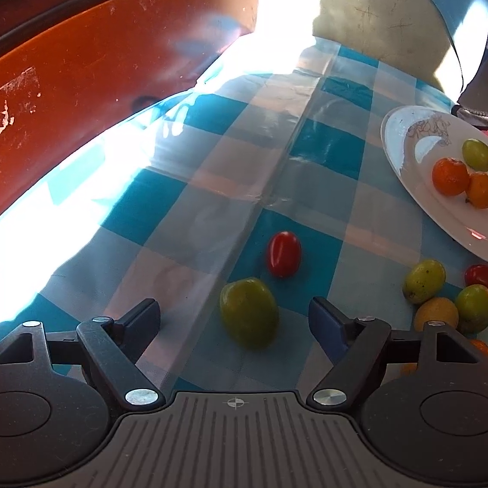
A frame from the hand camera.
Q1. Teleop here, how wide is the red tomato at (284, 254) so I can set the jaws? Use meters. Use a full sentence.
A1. A gripper closing on the red tomato at (284, 254) needs an opening of about 0.020m.

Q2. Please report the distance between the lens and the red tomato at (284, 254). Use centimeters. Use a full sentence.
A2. In this image, the depth of the red tomato at (284, 254) is roughly 17.2cm.

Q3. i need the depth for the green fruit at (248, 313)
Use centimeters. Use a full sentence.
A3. Relative to the camera, the green fruit at (248, 313) sits at a depth of 14.4cm.

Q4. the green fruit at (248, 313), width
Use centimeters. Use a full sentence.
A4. A gripper closing on the green fruit at (248, 313) needs an opening of about 2.7cm.

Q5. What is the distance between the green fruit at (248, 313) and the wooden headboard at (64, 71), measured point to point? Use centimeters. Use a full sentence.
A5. The distance of the green fruit at (248, 313) from the wooden headboard at (64, 71) is about 17.2cm.

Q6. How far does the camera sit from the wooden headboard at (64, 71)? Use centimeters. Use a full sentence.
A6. Relative to the camera, the wooden headboard at (64, 71) sits at a depth of 15.6cm.

